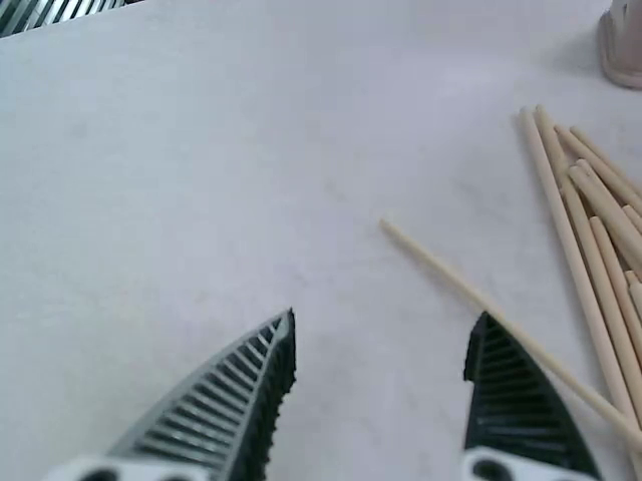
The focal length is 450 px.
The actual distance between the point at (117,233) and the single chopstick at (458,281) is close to 0.196 m.
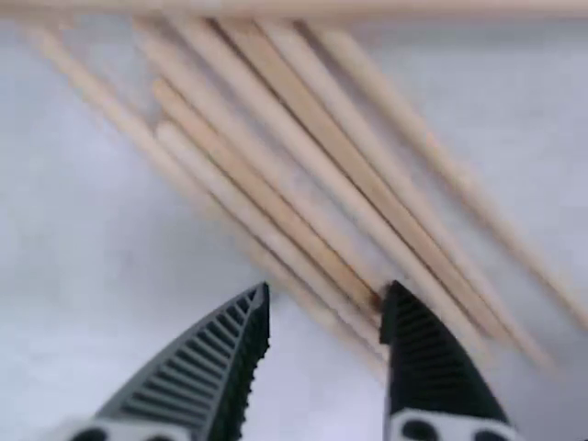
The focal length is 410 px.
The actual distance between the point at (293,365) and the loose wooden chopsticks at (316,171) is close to 0.077 m.
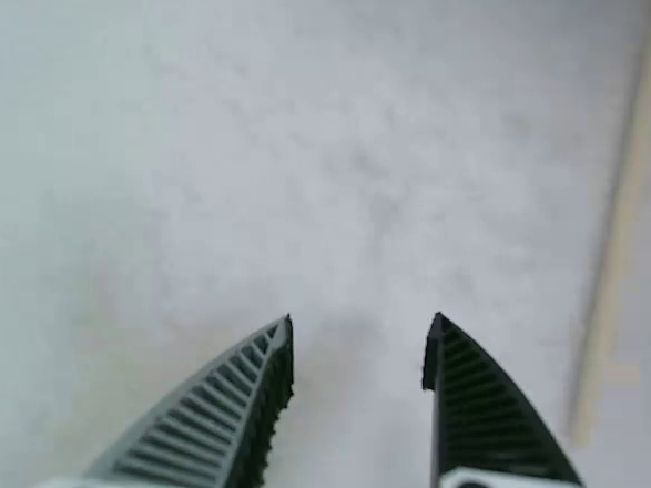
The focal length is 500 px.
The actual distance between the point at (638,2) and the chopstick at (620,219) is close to 0.066 m.
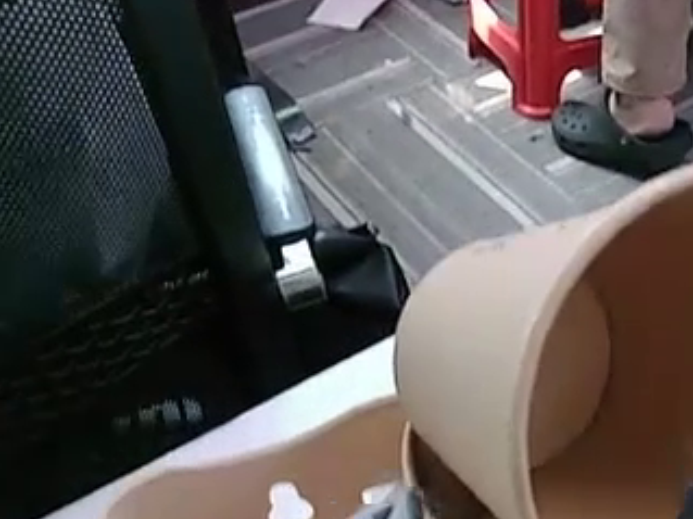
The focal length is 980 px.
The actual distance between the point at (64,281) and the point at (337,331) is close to 0.185 m.
